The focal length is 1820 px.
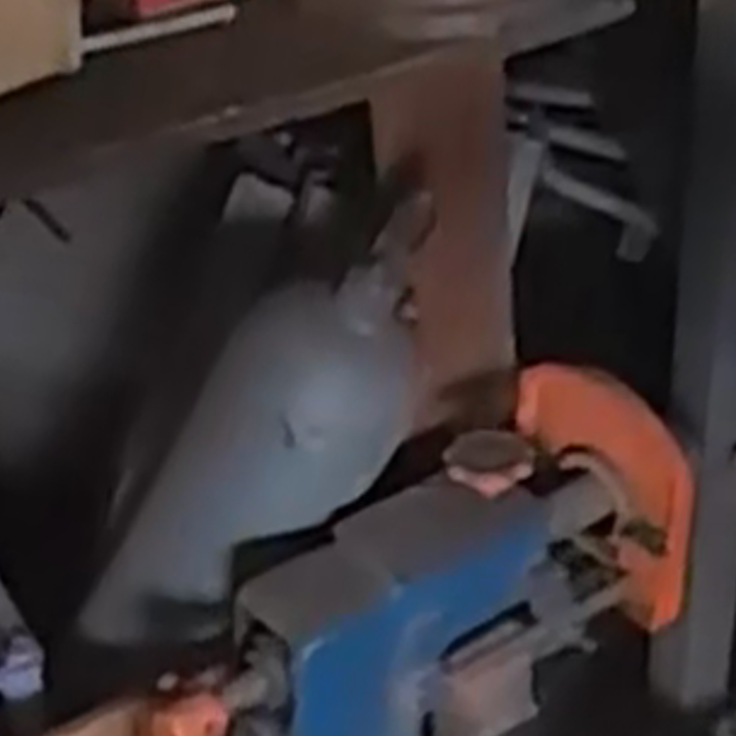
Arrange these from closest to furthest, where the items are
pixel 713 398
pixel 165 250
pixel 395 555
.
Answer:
pixel 395 555 < pixel 713 398 < pixel 165 250

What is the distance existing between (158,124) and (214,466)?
1.052 ft

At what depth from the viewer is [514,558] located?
4.416 ft

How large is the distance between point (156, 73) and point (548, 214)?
2.009ft

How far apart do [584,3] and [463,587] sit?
0.423 m

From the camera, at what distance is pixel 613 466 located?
1431mm

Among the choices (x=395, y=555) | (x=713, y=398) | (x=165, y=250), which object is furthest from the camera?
(x=165, y=250)

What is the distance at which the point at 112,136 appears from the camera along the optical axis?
116.2 cm

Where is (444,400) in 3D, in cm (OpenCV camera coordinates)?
(6.3, 2.7, 151.0)

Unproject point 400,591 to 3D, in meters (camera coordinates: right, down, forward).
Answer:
(0.023, 0.159, 1.291)

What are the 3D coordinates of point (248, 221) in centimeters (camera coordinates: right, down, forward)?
(-10.4, -12.6, 158.7)

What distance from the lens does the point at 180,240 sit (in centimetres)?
164.8

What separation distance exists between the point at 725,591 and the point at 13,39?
77.7cm

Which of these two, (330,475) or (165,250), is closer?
(330,475)

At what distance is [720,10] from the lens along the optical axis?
4.259 feet

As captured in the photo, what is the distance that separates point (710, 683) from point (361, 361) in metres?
0.566

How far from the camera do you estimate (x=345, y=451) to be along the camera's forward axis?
1327mm

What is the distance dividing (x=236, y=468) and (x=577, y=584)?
319 millimetres

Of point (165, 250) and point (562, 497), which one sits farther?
point (165, 250)

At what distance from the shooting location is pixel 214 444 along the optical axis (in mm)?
1377

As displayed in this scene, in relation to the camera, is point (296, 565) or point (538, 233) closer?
point (296, 565)

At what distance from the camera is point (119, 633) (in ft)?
4.932

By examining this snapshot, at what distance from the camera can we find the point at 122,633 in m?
1.515
